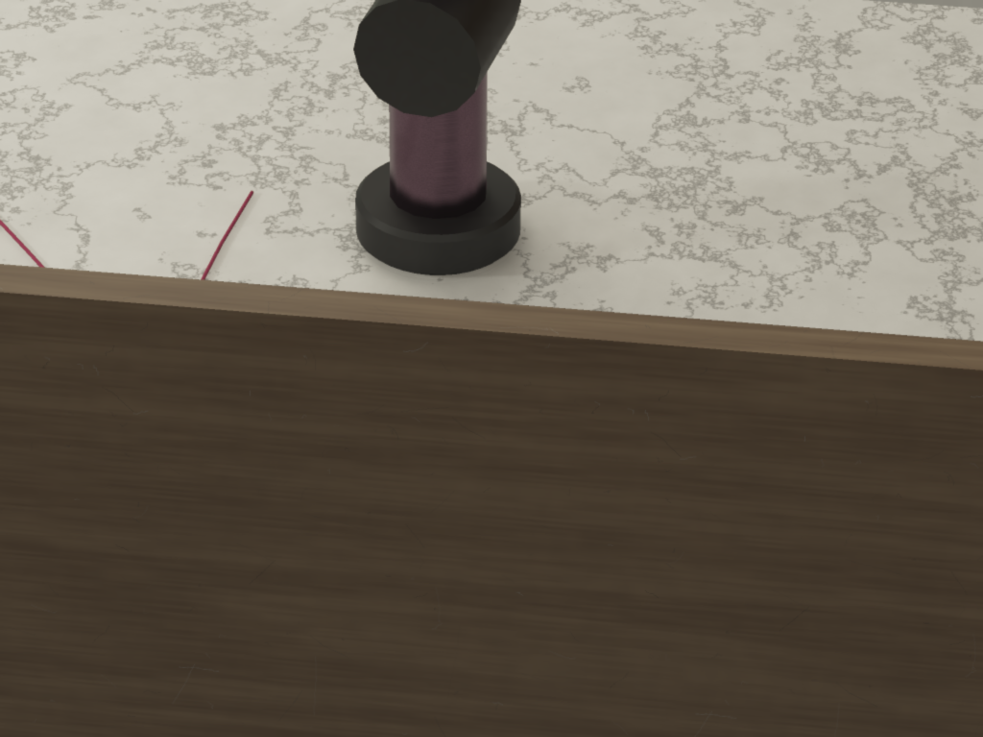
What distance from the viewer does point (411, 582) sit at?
4.350 ft

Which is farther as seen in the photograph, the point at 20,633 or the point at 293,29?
the point at 293,29

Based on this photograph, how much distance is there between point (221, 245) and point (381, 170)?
0.433 ft

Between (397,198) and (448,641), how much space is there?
984mm

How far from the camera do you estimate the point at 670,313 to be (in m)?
2.255

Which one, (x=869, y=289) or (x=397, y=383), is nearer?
(x=397, y=383)

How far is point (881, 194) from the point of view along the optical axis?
2387 millimetres

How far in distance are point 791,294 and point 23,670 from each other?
100.5cm

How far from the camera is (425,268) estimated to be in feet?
7.493

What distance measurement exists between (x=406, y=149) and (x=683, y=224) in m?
0.227

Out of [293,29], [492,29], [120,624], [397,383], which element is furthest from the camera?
[293,29]

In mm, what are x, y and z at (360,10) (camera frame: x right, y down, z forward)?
(-108, -296, 2612)

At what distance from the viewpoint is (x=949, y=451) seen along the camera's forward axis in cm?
125.3

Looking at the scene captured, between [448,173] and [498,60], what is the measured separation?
300mm

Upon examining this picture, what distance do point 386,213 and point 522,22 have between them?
1.193 feet

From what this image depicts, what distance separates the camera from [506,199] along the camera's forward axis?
2311mm

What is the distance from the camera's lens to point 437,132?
2247mm

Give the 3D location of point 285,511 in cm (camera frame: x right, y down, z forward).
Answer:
(-8.5, 6.0, 131.3)

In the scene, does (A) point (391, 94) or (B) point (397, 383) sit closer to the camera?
(B) point (397, 383)

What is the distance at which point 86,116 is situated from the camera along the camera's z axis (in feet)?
8.100

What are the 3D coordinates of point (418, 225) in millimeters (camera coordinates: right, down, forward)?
(-53, -104, 2282)

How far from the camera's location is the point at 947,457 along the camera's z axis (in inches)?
49.38

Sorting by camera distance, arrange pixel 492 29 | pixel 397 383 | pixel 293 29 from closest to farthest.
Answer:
pixel 397 383
pixel 492 29
pixel 293 29
